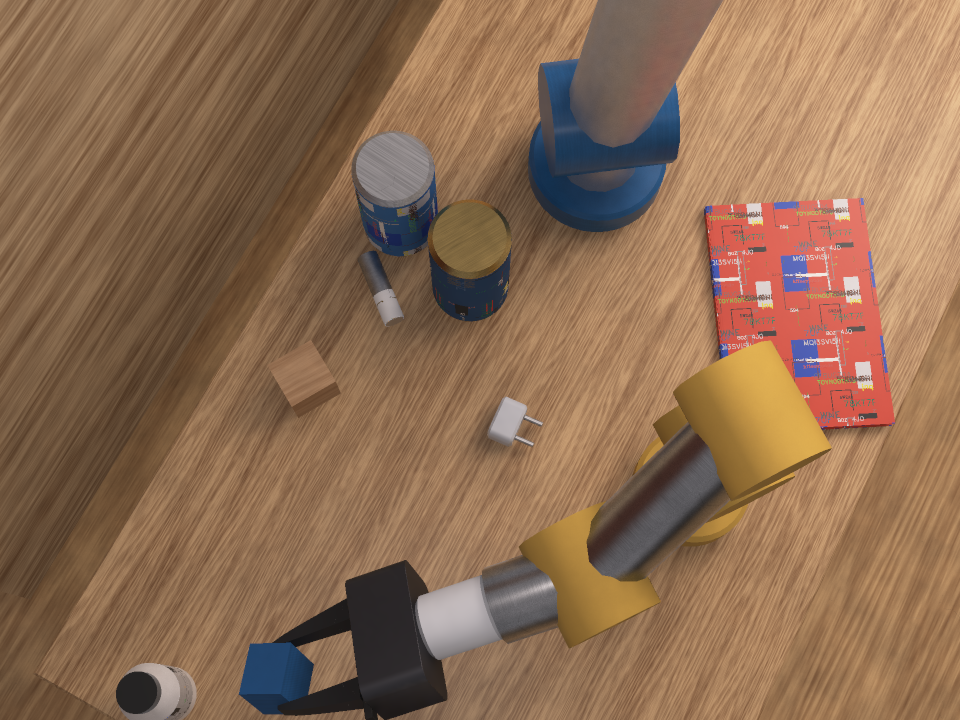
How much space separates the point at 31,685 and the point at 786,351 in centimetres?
115.9

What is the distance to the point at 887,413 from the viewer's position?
1.10 metres

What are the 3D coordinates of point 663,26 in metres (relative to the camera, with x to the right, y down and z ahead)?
(0.106, -0.192, 0.755)

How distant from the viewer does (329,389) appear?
1086mm

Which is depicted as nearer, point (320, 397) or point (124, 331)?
point (320, 397)

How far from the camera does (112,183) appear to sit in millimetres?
1416

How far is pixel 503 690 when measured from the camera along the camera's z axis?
3.446 ft

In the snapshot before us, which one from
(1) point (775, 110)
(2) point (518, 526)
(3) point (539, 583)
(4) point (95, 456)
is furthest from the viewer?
(4) point (95, 456)

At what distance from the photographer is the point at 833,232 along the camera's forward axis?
1.14m

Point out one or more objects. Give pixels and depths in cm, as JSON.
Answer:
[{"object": "block", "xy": [275, 676], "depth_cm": 92.6}, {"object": "bottle", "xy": [156, 693], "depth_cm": 95.0}]

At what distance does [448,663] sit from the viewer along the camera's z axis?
105.6 cm

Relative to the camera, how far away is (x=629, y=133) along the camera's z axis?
99.3 centimetres

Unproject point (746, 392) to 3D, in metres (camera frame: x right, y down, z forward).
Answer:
(0.164, 0.020, 0.809)

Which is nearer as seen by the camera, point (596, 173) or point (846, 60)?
point (596, 173)

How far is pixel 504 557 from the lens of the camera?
1078mm

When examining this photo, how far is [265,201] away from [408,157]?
0.90 metres

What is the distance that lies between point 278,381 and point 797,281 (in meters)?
0.45

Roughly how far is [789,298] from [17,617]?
46.26 inches
